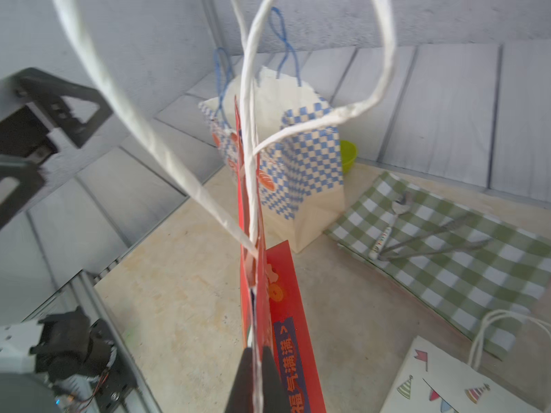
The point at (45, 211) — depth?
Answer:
503 millimeters from the camera.
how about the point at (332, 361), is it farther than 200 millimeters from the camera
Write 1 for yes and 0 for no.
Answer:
1
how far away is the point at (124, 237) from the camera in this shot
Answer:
About 661 millimeters from the camera.
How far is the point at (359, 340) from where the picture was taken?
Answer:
It's 382 millimeters away.
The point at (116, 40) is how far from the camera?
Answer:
Depth: 534 millimeters.
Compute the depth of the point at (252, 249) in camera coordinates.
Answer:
It's about 108 millimeters away.
